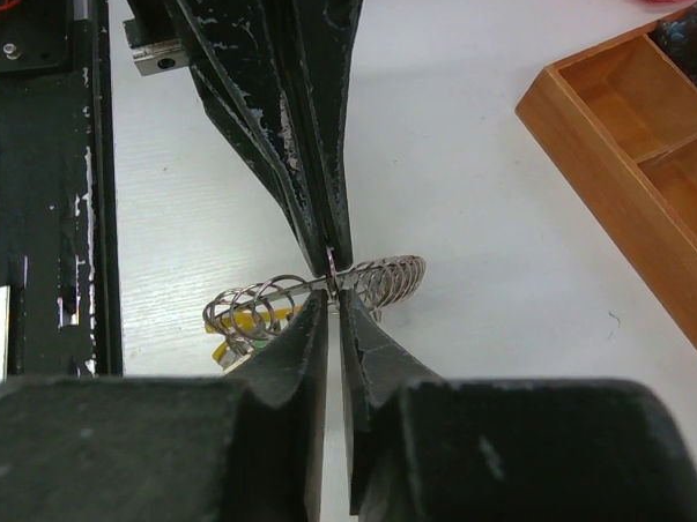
Along the gripper's pointing direction, the wooden tray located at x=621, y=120 lies ahead of the fingertips by 21.2 centimeters.
The wooden tray is positioned to the gripper's right.
